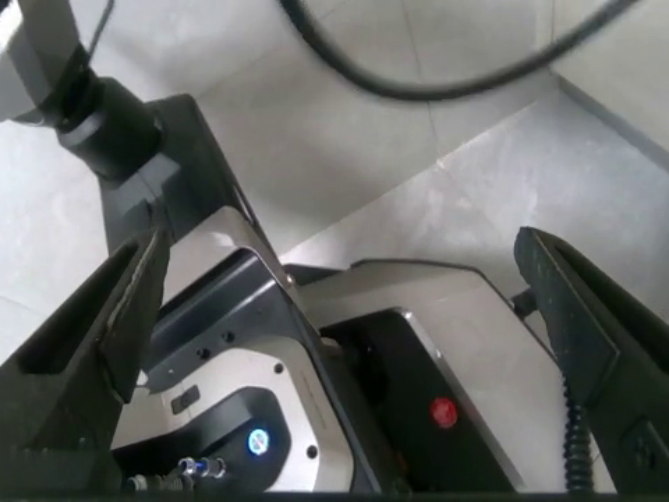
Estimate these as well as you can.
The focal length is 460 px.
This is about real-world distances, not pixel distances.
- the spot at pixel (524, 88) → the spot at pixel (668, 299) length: 0.43 meters
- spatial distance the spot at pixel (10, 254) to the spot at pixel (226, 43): 0.47 meters
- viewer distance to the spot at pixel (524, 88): 0.86 meters
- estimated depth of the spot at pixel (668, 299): 0.67 meters
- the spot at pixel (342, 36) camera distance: 0.65 meters
